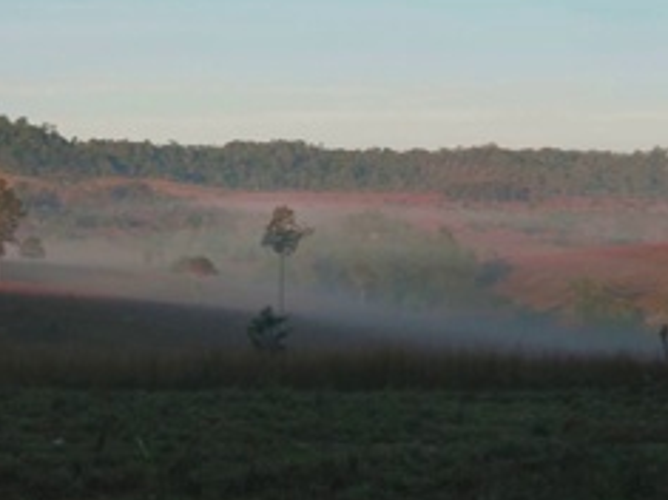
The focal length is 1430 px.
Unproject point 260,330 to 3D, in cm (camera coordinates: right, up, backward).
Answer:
(-285, -311, -5508)

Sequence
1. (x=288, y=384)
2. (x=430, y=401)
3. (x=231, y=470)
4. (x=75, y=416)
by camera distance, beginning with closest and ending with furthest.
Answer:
1. (x=231, y=470)
2. (x=75, y=416)
3. (x=430, y=401)
4. (x=288, y=384)

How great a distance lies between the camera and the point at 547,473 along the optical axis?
60.0ft

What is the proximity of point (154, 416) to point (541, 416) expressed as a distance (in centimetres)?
768

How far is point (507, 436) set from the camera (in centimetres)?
2404

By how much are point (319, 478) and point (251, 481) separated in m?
0.92

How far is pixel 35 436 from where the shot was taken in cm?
2217

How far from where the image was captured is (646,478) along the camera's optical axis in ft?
56.5

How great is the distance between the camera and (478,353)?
45.7 meters

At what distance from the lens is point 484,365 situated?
43.8 m

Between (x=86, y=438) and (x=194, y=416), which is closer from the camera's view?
(x=86, y=438)

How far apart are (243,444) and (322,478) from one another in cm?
454

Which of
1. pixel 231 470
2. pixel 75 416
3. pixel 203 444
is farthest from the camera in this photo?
pixel 75 416

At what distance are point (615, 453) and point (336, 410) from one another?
9.30 m

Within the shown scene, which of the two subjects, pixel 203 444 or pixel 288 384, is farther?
pixel 288 384

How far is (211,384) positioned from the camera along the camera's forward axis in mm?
40354

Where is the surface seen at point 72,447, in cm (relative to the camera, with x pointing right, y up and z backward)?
(-375, -286, -2040)

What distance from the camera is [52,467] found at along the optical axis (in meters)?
17.6

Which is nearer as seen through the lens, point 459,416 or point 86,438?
point 86,438

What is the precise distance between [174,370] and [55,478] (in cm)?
2460

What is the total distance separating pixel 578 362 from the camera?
151 ft

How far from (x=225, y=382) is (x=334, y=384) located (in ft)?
10.1

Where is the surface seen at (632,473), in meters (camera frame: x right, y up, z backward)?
(3.41, -2.59, -17.46)
